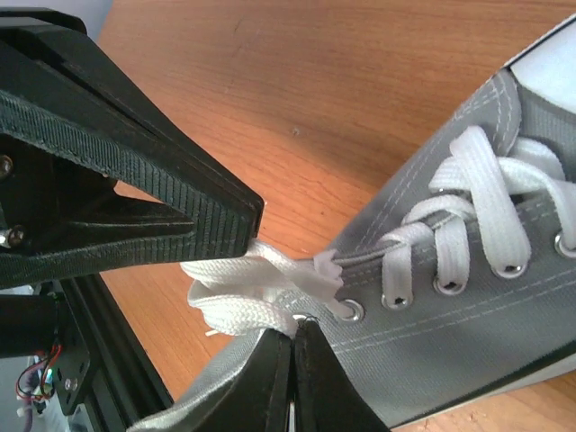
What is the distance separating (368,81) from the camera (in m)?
0.20

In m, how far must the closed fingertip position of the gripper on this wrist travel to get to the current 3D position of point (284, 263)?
0.02

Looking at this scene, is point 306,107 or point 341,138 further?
point 306,107

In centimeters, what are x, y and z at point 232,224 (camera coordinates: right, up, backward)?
(-1.5, -0.2, -9.2)

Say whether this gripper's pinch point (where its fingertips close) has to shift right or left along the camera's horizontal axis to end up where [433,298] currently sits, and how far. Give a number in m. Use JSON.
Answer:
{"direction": "right", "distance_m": 0.043}

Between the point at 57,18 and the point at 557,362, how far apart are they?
0.20 m

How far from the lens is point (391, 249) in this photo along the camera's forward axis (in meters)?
0.11

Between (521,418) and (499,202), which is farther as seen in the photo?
(521,418)

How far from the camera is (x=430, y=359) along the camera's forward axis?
11.1 cm

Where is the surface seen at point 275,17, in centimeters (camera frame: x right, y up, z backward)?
(-0.9, 14.8, -26.2)

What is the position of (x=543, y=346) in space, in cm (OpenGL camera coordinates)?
(7.5, -3.8, -10.3)

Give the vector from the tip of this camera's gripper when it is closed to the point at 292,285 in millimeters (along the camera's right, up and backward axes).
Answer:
(0, 12, -13)

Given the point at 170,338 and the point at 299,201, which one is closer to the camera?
the point at 299,201

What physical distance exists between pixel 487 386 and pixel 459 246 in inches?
1.99

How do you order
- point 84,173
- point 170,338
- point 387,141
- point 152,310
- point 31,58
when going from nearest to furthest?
point 31,58, point 84,173, point 387,141, point 170,338, point 152,310

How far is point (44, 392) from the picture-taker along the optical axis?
0.35m

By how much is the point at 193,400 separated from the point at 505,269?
12.6 cm

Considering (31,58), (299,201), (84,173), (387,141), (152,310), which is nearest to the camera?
(31,58)

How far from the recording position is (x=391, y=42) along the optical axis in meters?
0.19

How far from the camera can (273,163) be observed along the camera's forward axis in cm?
23.1

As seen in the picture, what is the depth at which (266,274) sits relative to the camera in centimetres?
10.6

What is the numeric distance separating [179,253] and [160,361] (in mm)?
204

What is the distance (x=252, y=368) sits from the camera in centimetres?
6.5

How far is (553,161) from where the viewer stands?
9.6cm

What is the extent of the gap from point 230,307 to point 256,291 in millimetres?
14

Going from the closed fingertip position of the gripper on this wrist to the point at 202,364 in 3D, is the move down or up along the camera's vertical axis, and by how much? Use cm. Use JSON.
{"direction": "down", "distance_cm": 6.6}

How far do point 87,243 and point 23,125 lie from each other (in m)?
0.04
